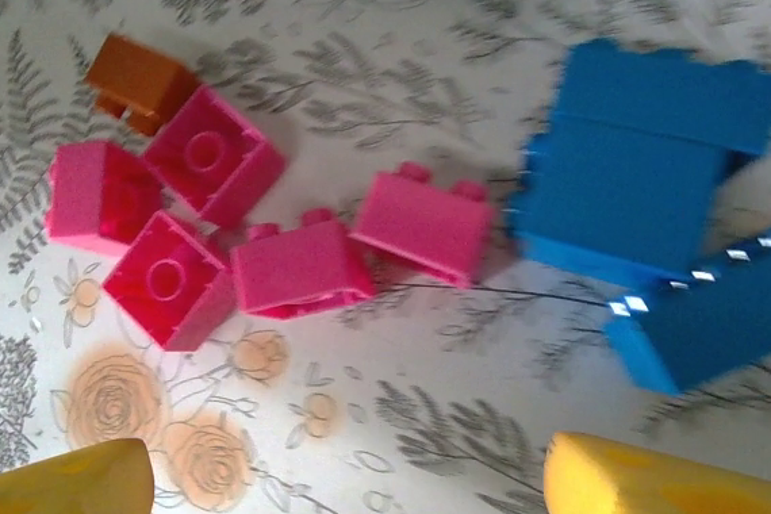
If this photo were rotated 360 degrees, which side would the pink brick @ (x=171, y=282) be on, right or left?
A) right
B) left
B
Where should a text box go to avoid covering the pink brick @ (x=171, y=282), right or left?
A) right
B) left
A
